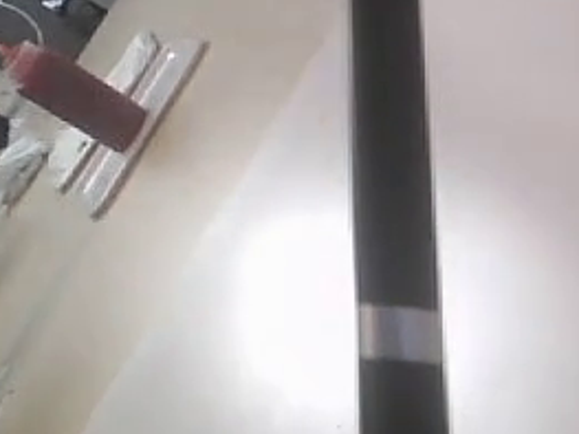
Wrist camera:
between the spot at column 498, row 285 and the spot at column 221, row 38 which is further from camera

spot at column 221, row 38

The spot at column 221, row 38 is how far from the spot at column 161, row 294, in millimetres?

460

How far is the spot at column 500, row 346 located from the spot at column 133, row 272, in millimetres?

666

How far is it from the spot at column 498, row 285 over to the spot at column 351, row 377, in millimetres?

116

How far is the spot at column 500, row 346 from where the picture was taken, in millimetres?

486

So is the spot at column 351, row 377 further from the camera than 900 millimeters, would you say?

No

